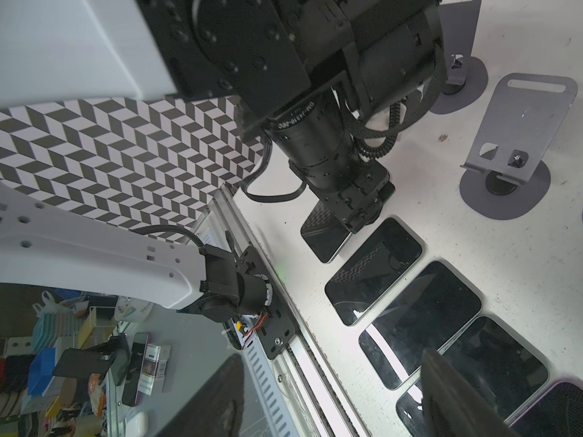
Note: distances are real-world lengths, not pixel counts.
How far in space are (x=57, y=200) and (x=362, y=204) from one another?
0.572 meters

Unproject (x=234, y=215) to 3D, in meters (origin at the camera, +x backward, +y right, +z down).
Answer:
(-0.570, -0.121, -0.004)

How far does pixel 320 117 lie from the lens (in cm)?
17.5

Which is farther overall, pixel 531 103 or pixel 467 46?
pixel 467 46

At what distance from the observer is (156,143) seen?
1.769ft

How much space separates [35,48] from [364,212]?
24.3cm

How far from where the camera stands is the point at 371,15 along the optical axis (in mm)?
135

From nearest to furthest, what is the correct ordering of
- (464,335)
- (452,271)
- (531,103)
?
1. (531,103)
2. (464,335)
3. (452,271)

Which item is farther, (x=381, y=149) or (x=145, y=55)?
(x=381, y=149)

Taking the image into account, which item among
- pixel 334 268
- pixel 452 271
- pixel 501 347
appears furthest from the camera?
pixel 334 268

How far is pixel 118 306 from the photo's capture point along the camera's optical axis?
69.0cm

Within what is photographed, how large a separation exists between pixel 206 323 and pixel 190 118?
398mm

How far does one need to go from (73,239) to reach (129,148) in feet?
1.144

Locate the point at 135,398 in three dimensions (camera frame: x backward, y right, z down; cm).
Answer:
(-57.7, -34.5, 37.9)

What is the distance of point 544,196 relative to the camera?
228 millimetres

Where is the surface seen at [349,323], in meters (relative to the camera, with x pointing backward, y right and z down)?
(-0.321, 0.082, 0.136)

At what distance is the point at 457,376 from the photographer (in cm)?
6.6

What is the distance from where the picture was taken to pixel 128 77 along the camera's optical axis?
0.131 metres

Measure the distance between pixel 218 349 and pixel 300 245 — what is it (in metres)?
0.250

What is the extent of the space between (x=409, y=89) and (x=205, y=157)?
0.516 meters

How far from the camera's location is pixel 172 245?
0.305m

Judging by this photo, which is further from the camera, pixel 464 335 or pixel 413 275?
pixel 413 275

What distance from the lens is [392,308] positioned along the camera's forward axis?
0.950 feet
